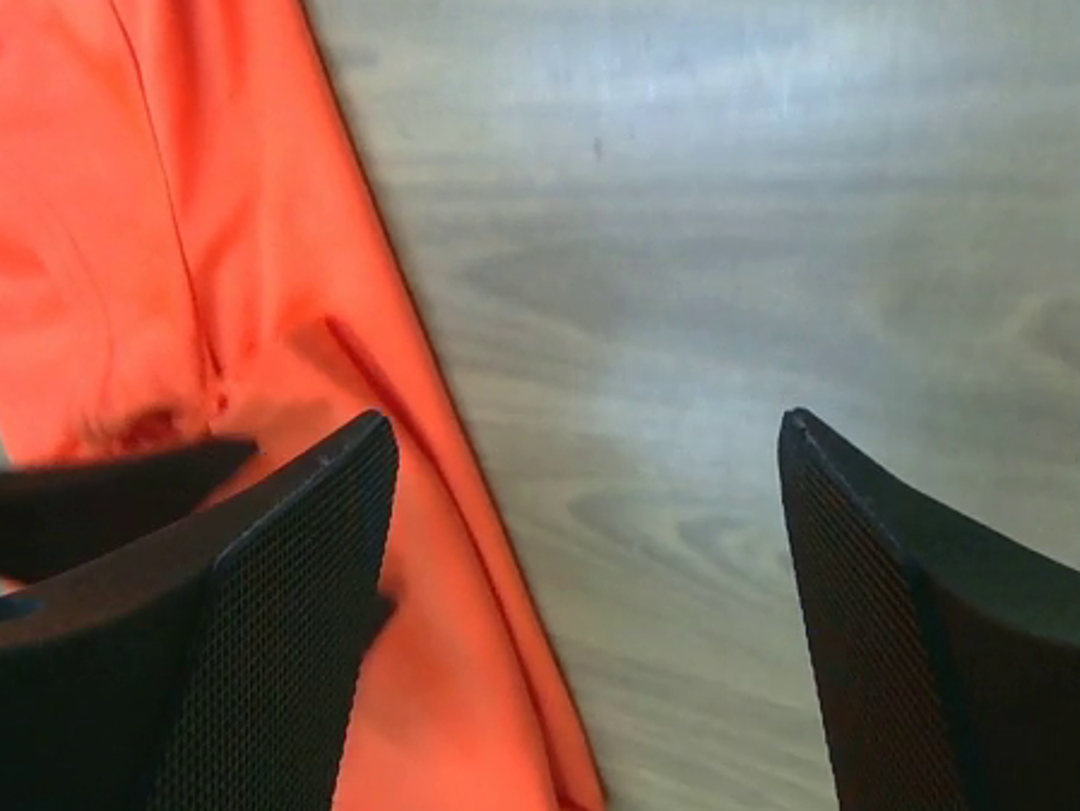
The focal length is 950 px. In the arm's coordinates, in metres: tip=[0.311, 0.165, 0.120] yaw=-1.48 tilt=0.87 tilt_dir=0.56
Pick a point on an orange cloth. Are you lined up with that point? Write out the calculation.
Orange cloth: at (97, 131)
Going straight down, the gripper lands at: (791, 338)
Error right in the picture ≈ -0.254 m
Error up in the picture ≈ 0.062 m
Picture right, in the arm's axes = (cos(yaw), sin(yaw)) = (cos(-1.48), sin(-1.48)) = (0.091, -0.996)
Picture up, in the arm's axes = (-sin(yaw), cos(yaw)) = (0.996, 0.091)
Move = error right × picture right + error up × picture up = -0.254 × (0.091, -0.996) + 0.062 × (0.996, 0.091) = (0.039, 0.259) m
New position = tip + move = (0.311, 0.165) + (0.039, 0.259) = (0.350, 0.424) m
Distance to move = √(0.039² + 0.259²) = 0.262 m
Lined up (within 0.02 m)? 0.262 ≥ 0.02, so no
